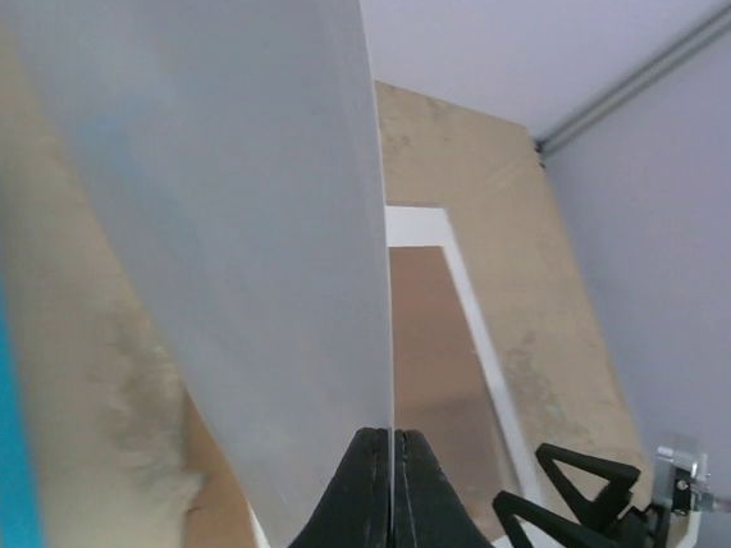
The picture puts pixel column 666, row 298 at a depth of 69.0 cm.
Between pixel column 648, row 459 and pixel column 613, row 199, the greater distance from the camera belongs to pixel column 613, row 199.
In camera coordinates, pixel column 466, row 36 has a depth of 60.2 cm.
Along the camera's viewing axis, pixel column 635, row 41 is 66.5 cm out.
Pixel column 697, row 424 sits 65.8 cm from the camera.
